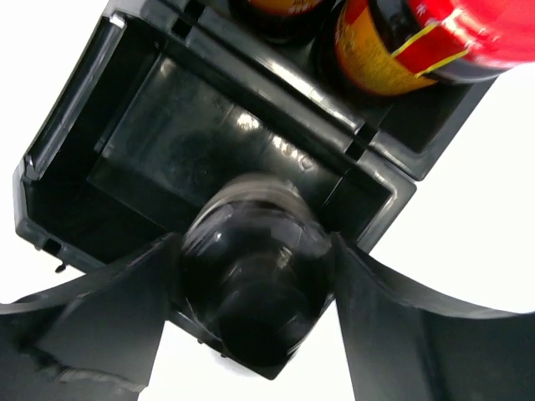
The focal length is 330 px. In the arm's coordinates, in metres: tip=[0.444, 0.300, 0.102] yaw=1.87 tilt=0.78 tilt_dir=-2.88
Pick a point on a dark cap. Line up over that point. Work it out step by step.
Dark cap: at (252, 292)
Going straight down, the gripper lands at: (253, 241)
Error right in the picture ≈ 0.001 m
Error up in the picture ≈ 0.002 m
Picture right, in the arm's axes = (cos(yaw), sin(yaw)) = (cos(1.87), sin(1.87)) = (-0.295, 0.956)
Picture up, in the arm's axes = (-sin(yaw), cos(yaw)) = (-0.956, -0.295)
Move = error right × picture right + error up × picture up = 0.001 × (-0.295, 0.956) + 0.002 × (-0.956, -0.295) = (-0.002, 0.000) m
Target = tip + move = (0.444, 0.300) + (-0.002, 0.000) = (0.442, 0.300) m
Length of the move = √((-0.002)² + 0.000²) = 0.002 m
Lined up before moving (within 0.02 m)? 0.002 < 0.02, so yes
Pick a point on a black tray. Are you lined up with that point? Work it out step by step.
Black tray: at (75, 116)
Going straight down, the gripper lands at: (253, 241)
Error right in the picture ≈ -0.096 m
Error up in the picture ≈ 0.060 m
Picture right, in the arm's axes = (cos(yaw), sin(yaw)) = (cos(1.87), sin(1.87)) = (-0.295, 0.956)
Picture up, in the arm's axes = (-sin(yaw), cos(yaw)) = (-0.956, -0.295)
Move = error right × picture right + error up × picture up = -0.096 × (-0.295, 0.956) + 0.060 × (-0.956, -0.295) = (-0.029, -0.109) m
Target = tip + move = (0.444, 0.300) + (-0.029, -0.109) = (0.415, 0.191) m
Length of the move = √((-0.029)² + (-0.109)²) = 0.113 m
Lined up (within 0.02 m)? 0.113 ≥ 0.02, so no
